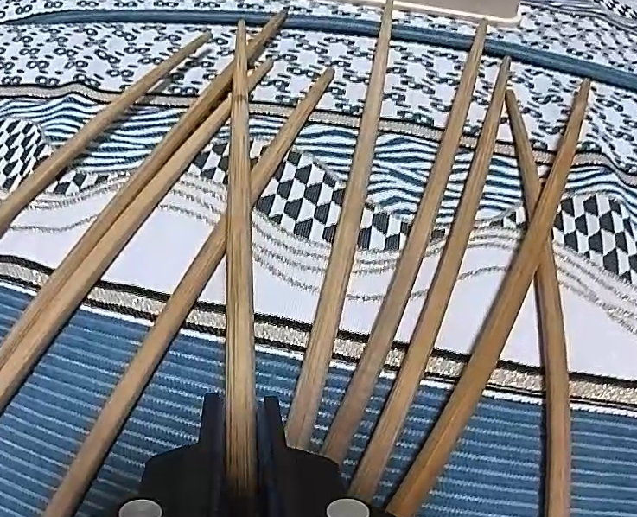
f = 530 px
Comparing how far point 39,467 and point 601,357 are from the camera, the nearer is point 39,467.
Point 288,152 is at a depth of 203 mm.
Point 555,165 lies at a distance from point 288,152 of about 107 mm.
